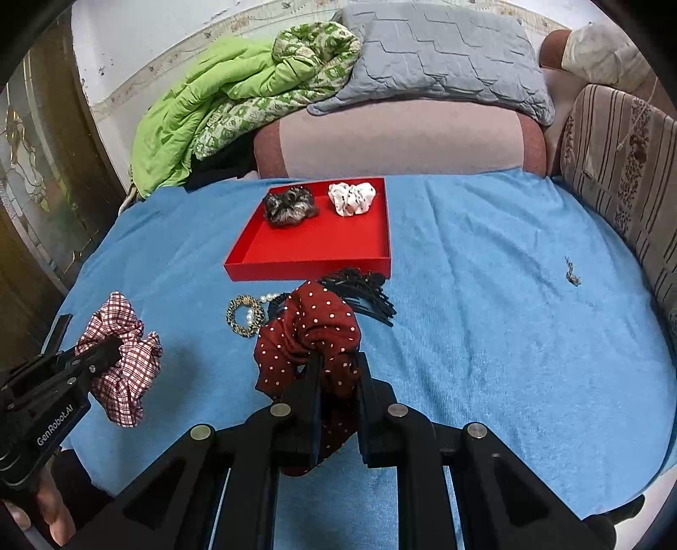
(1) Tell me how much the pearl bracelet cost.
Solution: The photo can't show what the bracelet cost.
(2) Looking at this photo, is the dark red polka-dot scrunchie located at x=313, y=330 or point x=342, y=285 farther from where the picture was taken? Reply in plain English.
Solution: Point x=342, y=285 is further.
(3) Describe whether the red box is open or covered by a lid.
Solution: Open, with no lid on
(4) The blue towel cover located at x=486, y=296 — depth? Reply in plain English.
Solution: 28.7 centimetres.
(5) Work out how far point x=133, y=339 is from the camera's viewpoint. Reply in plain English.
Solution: About 14.6 centimetres from the camera.
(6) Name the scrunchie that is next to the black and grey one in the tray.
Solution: The white scrunchie with dark spots is next to it.
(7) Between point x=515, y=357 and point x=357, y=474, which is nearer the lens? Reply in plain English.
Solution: That's point x=357, y=474.
